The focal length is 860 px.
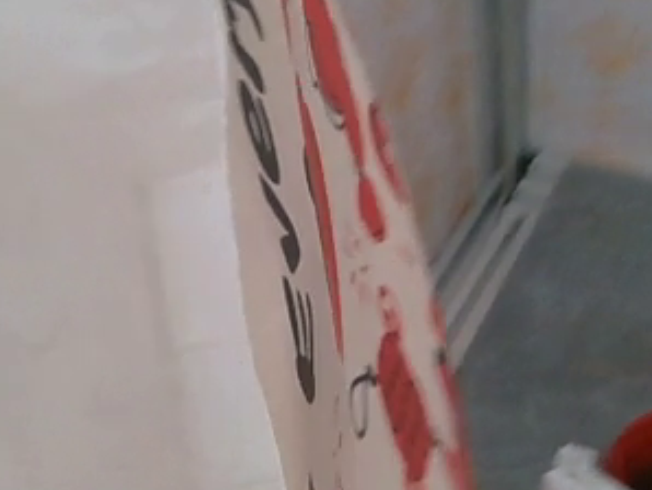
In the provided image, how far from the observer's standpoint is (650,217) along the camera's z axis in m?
0.66

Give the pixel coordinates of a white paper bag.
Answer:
[329, 208]

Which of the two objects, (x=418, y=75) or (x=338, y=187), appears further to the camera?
(x=418, y=75)

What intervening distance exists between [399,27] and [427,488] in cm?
42.3

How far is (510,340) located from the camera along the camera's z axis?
1.997 ft

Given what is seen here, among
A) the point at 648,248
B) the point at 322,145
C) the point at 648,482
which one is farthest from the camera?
the point at 648,248

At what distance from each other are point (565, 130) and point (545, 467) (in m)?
0.30

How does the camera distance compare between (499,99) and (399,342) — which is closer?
(399,342)

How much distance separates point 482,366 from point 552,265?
0.332ft

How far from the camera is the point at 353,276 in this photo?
5.92 inches

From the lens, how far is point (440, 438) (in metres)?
0.20

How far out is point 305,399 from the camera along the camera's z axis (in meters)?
0.10

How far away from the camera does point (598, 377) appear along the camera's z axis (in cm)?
57.7

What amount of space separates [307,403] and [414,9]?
0.49 m

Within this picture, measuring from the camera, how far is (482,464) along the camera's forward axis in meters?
0.55

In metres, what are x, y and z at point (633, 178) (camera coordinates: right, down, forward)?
(0.240, -0.051, 0.686)

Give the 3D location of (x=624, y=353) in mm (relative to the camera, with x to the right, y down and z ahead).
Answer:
(202, 74, 586)

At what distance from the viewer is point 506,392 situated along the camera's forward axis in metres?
0.58
